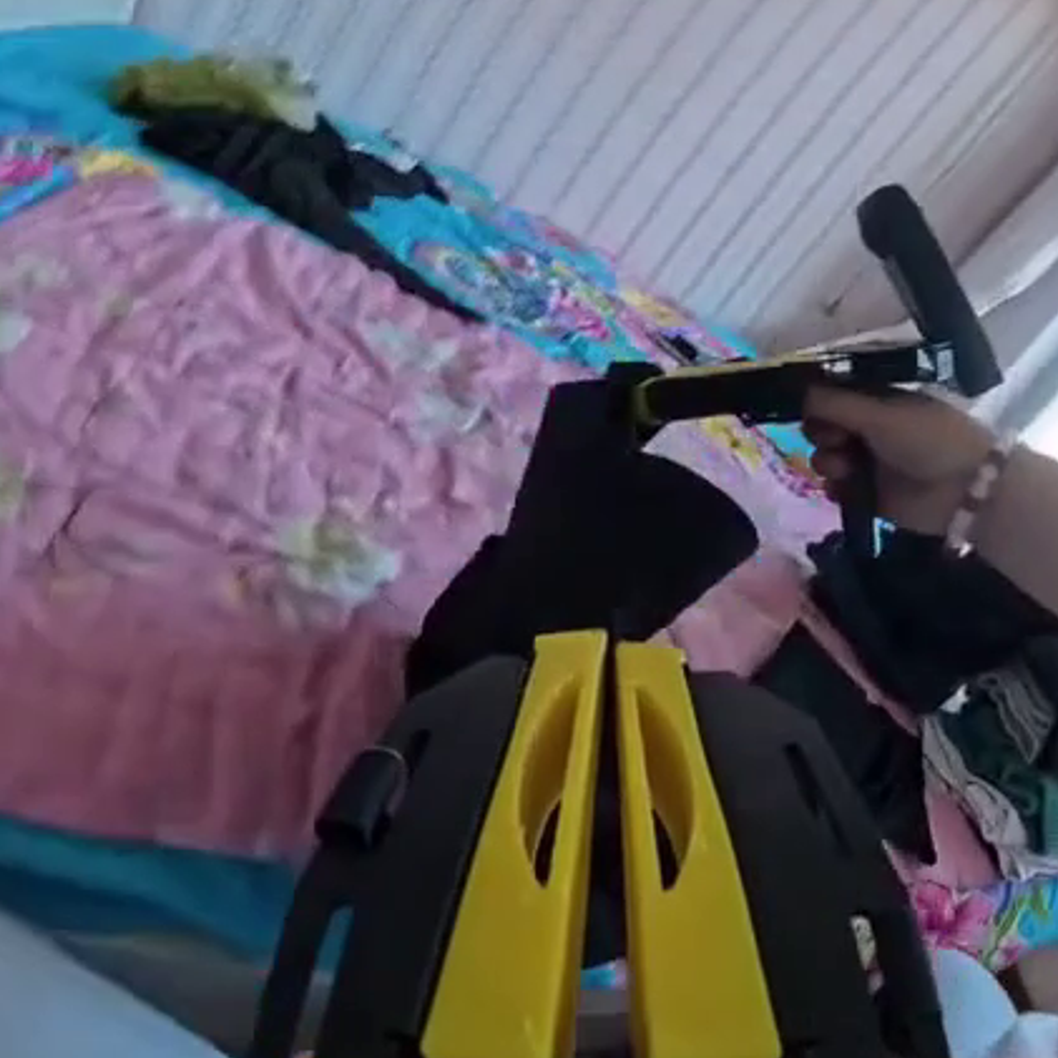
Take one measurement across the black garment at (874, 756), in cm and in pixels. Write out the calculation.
Physical span ≈ 29.4 cm
Endpoints: (782, 643), (928, 823)
Span in the image = √((928 − 782)² + (823 − 643)²) = 232 px
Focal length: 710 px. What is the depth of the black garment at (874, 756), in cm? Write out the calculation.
Distance from the camera = focal length × physical span ÷ span in the image = 710 × 29.4 ÷ 232 = 90.0 cm
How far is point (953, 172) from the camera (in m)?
2.158
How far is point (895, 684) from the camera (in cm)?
99.6
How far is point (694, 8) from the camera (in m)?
1.678
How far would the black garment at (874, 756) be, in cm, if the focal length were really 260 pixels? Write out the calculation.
Distance from the camera = focal length × physical span ÷ span in the image = 260 × 29.4 ÷ 232 = 32.9 cm
